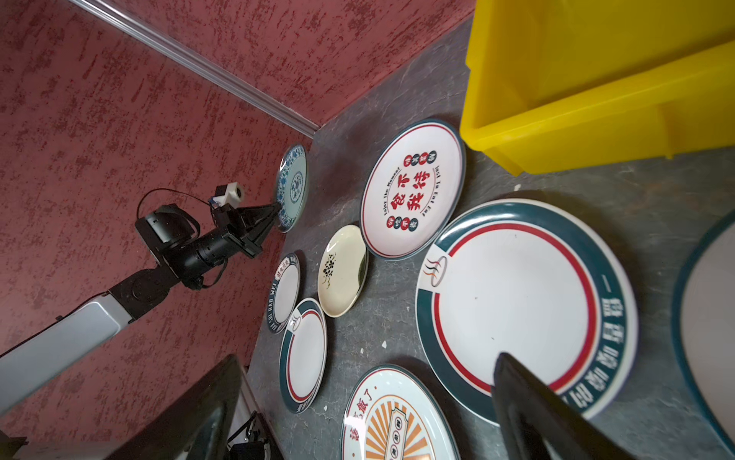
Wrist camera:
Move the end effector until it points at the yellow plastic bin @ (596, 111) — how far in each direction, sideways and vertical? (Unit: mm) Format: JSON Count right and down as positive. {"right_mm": 133, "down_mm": -75}
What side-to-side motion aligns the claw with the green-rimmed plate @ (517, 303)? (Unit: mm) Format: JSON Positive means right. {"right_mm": 139}
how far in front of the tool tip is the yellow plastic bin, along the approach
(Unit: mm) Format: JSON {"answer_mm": 92}
